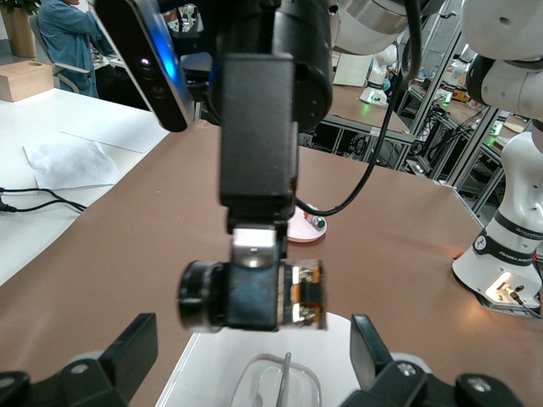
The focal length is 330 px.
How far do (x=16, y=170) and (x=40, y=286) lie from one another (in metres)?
0.454

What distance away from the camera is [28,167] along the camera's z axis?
0.878 metres

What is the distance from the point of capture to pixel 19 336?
19.64 inches

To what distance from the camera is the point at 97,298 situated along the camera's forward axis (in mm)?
583

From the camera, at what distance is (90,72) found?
6.781 ft

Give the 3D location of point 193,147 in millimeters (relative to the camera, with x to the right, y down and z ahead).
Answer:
(-293, -217, 1187)

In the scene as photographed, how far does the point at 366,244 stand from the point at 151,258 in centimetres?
56.1

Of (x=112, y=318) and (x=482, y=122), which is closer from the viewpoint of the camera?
(x=112, y=318)

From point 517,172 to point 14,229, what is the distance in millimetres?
1095

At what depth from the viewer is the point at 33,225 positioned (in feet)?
2.313

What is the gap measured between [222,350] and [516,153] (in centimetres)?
74.3

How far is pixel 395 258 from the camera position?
0.891m

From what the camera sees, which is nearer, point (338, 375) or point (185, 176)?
point (338, 375)

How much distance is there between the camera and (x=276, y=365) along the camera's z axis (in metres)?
0.393

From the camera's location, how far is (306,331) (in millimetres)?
439

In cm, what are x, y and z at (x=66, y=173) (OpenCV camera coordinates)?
(-56.3, -9.2, 88.6)

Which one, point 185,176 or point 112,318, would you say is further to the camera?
point 185,176

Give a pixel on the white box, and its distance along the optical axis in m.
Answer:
(254,373), 0.378 m
